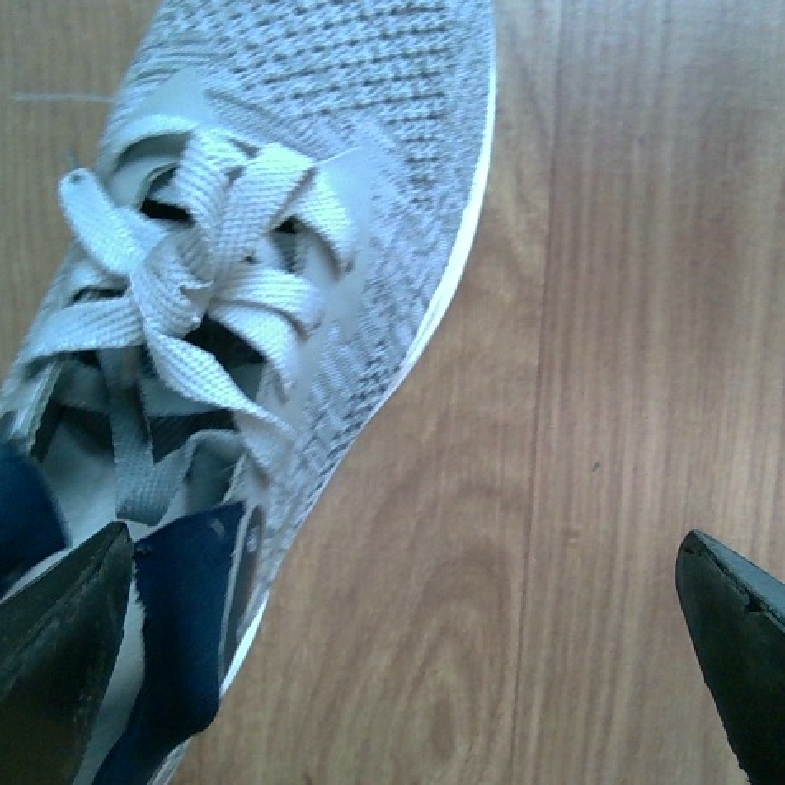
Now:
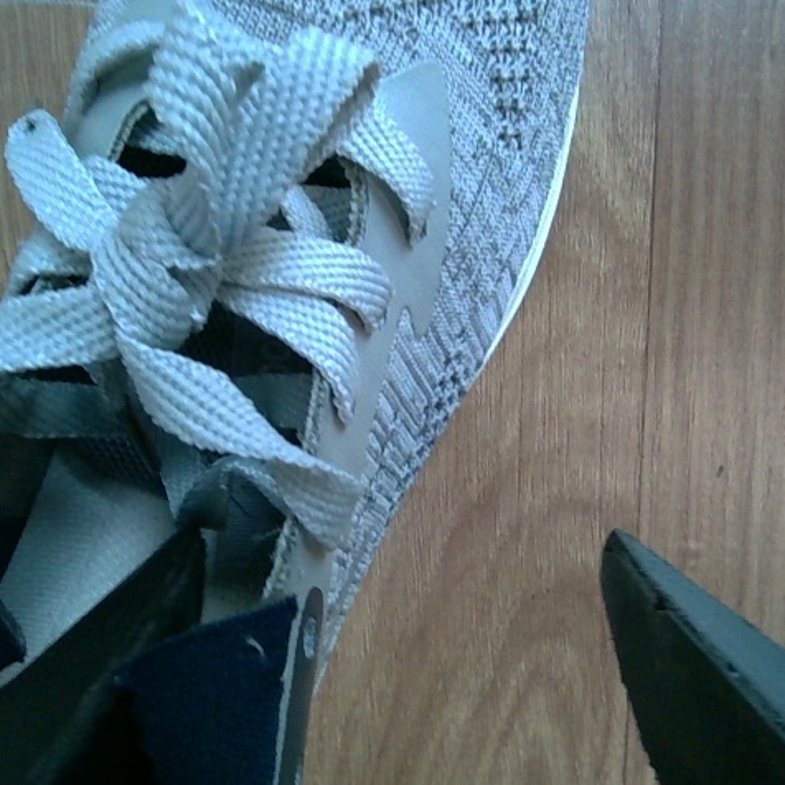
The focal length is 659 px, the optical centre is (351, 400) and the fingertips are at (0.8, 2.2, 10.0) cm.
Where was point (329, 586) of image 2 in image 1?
[269, 512]
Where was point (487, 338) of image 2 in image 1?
[403, 348]
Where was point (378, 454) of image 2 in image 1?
[311, 427]
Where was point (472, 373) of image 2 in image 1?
[391, 374]
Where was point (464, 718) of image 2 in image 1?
[384, 665]
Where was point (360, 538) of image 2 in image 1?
[296, 490]
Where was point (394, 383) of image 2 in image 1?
[325, 375]
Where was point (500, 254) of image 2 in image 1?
[413, 286]
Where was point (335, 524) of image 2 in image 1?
[277, 461]
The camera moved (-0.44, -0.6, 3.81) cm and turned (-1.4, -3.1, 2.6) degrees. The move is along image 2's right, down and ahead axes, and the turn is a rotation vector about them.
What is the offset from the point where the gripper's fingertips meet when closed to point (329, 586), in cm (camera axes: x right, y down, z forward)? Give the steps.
Match in image 1: (269, 512)
Lens distortion: small
With the camera's turn undone = (269, 512) rotated by (1.4, 3.1, -2.6) degrees = (310, 498)
Disparity in y = 498 − 586 = -88 px
Pixels from centre = 498 − 400 = 98 px
Depth = (focal length × move down − pixels from centre × move ahead) ÷ disparity = (659 × (-0.6) − 98 × 3.81) ÷ (-88) = (-395.4 − 373.38) ÷ (-88) = -768.78 ÷ (-88) = 8.7 cm
Right of the camera = (x − centre x) × depth ÷ focal length = (329 − 351) × 8.7 ÷ 659 = -0.3 cm
Down from the camera = (y − centre y) × depth ÷ focal length = (586 − 400) × 8.7 ÷ 659 = 2.5 cm
From the fingertips = (right, down, depth) − fingertips = (-0.3, 2.5, 8.7) − (0.8, 2.2, 10.0) = (-1.1, 0.3, -1.3) cm
Between the fingers? yes
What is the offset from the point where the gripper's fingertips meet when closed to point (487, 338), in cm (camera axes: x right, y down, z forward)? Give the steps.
Match in image 1: (403, 348)
Lens distortion: small
With the camera's turn undone = (403, 348) rotated by (1.4, 3.1, -2.6) degrees = (436, 328)
Disparity in x = 436 − 487 = -51 px
Pixels from centre = 436 − 351 = 85 px
Depth = (focal length × move right − pixels from centre × move ahead) ÷ disparity = (659 × (-0.44) − 85 × 3.81) ÷ (-51) = (-289.96 − 323.85) ÷ (-51) = -613.81 ÷ (-51) = 12.0 cm
Right of the camera = (x − centre x) × depth ÷ focal length = (487 − 351) × 12.0 ÷ 659 = 2.5 cm
Down from the camera = (y − centre y) × depth ÷ focal length = (338 − 400) × 12.0 ÷ 659 = -1.1 cm
From the fingertips = (right, down, depth) − fingertips = (2.5, -1.1, 12.0) − (0.8, 2.2, 10.0) = (1.7, -3.3, 2.0) cm
Between the fingers? no
